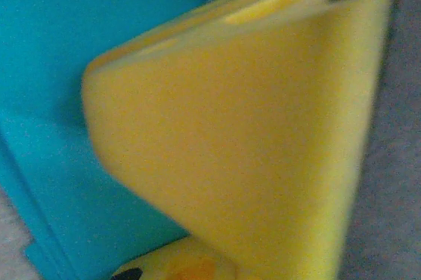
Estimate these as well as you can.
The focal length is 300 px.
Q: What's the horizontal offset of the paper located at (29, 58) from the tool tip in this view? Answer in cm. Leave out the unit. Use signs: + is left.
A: 3.4
